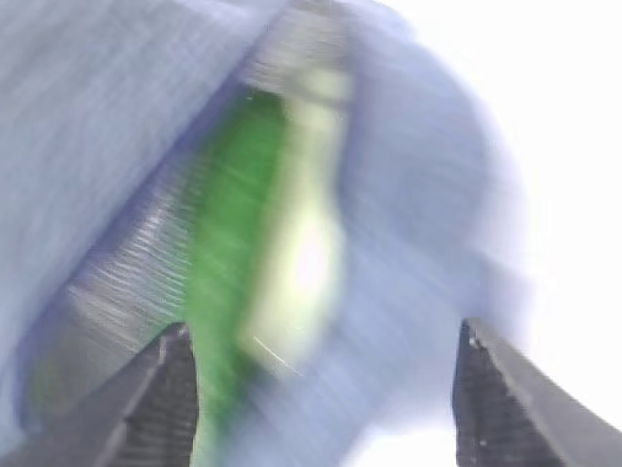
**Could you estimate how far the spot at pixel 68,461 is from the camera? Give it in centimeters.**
7.3 centimeters

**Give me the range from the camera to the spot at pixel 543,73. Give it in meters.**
0.241 meters

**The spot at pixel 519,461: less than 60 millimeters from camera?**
no

